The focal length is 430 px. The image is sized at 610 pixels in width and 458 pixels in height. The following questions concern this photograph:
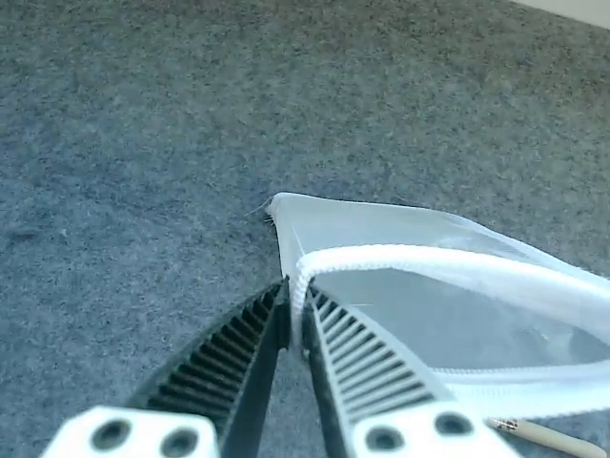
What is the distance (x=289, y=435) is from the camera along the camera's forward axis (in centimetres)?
27.1

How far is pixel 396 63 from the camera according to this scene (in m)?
0.37

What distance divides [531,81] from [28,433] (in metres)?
0.46

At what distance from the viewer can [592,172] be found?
35.6 centimetres

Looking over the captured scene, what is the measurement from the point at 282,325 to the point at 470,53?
0.35 m

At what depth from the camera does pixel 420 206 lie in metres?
0.33

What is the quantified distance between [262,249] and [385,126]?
0.14 meters

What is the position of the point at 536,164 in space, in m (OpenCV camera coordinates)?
(0.188, -0.053, 0.352)

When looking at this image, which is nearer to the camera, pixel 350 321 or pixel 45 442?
pixel 350 321

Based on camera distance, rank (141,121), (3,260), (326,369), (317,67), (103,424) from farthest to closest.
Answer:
1. (317,67)
2. (141,121)
3. (3,260)
4. (326,369)
5. (103,424)

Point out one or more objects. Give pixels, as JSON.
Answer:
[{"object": "translucent white pouch", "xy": [419, 286]}]

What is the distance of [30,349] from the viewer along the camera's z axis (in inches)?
10.69

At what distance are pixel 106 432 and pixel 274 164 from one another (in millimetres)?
269

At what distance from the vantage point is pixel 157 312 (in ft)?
0.94

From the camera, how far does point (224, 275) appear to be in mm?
298

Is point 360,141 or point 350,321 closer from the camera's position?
point 350,321

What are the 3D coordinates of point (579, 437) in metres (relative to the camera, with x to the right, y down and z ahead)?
(0.185, 0.140, 0.289)

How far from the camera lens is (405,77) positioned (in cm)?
36.5
